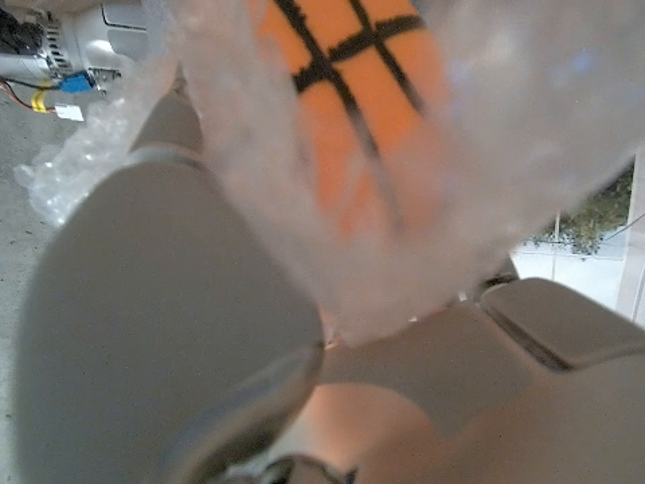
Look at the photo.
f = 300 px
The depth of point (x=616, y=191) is 35.3 centimeters.
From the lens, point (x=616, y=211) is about 35.4 centimeters away.
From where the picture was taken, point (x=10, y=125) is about 135.4 centimeters away.
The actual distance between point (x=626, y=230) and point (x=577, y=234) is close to 5.1 centimeters.
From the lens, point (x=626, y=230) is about 35.1 centimeters away.
